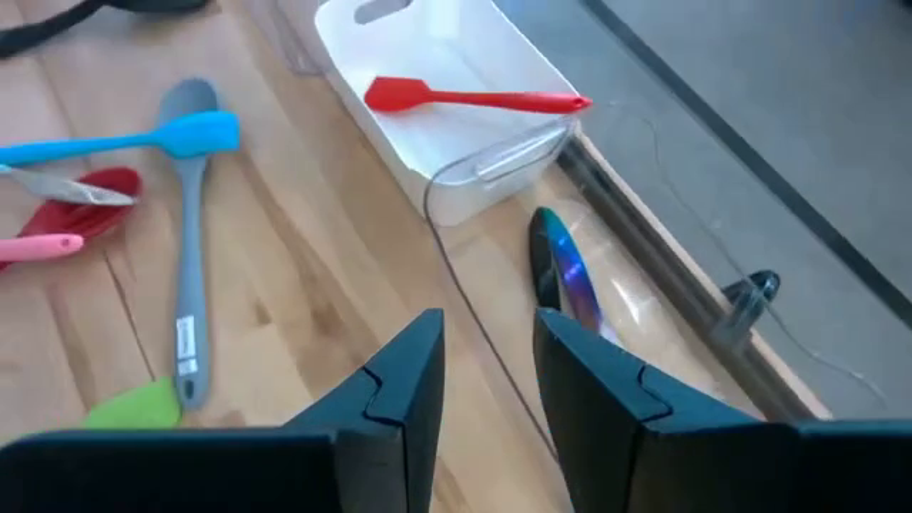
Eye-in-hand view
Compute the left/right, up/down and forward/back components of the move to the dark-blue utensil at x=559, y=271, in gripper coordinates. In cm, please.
right 7.3 cm / down 8.7 cm / forward 24.3 cm

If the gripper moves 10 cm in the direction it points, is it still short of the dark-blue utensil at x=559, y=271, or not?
yes

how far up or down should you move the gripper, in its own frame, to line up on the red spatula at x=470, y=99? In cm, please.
up 4.0 cm

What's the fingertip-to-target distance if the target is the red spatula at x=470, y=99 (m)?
0.302 m

